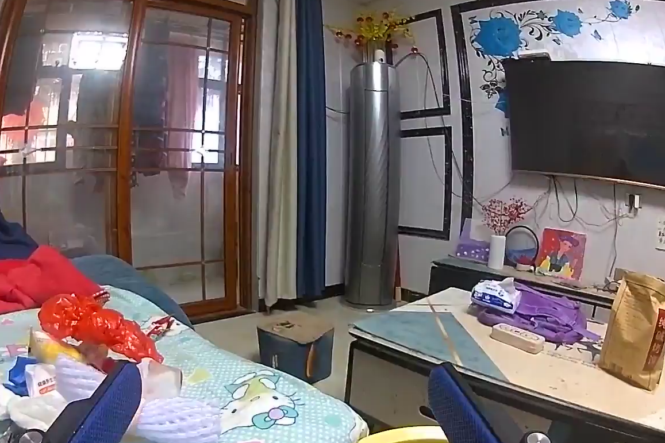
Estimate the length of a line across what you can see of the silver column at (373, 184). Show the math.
True size ≈ 36.9 cm
Edges: (347, 183), (399, 185)
Apparent size = √((399 - 347)² + (185 - 183)²) = 52 px
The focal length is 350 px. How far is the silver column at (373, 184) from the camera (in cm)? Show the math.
Distance from the camera = focal length × true size / apparent size = 350 × 36.9 / 52 = 248.4 cm
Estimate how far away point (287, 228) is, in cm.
222.8
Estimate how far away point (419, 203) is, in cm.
243.8
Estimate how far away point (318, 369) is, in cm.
144.4
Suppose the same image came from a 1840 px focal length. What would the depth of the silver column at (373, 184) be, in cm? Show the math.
Distance from the camera = focal length × true size / apparent size = 1840 × 36.9 / 52 = 1305.7 cm
